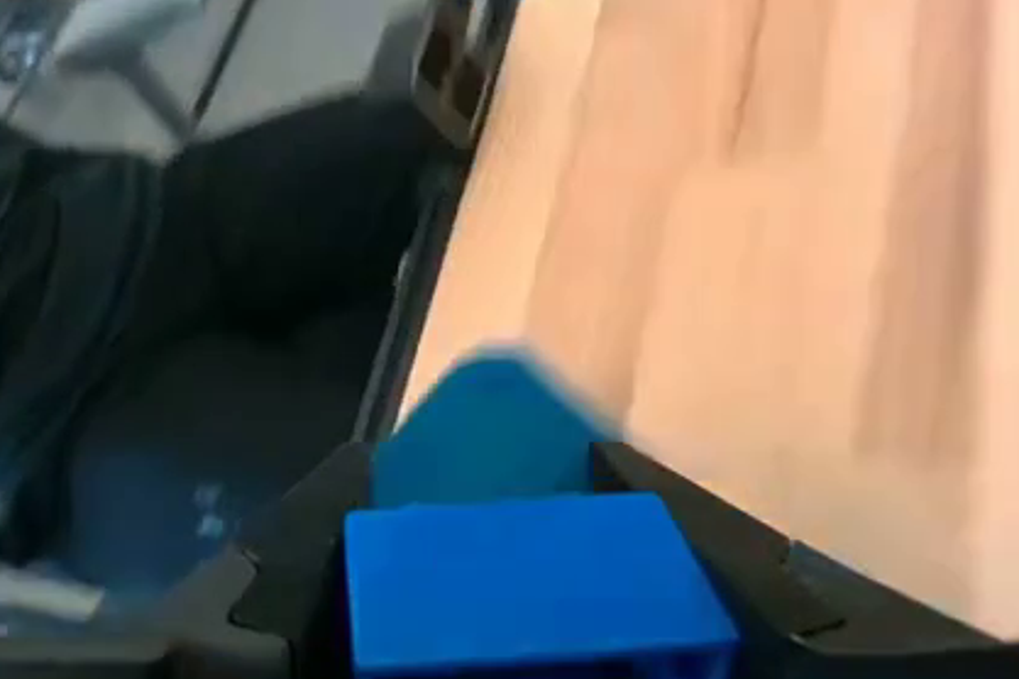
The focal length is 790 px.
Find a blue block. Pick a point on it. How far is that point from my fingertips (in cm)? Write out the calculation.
Where the fingertips would meet: at (478, 472), depth ~ 10.9 cm
Blue block: at (526, 609), depth ~ 6.7 cm
Ahead = object depth - fingertip depth = 6.7 - 10.9 = -4.2 cm
Right of the fingertips ~ 0.0 cm
Down from the fingertips ~ 0.5 cm
Distance = sqrt(ahead**2 + right**2 + down**2) = sqrt((-4.2)**2 + 0.0**2 + 0.5**2) = 4.2 cm
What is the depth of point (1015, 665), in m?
0.039
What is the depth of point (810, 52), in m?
0.276
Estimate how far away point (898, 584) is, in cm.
19.6
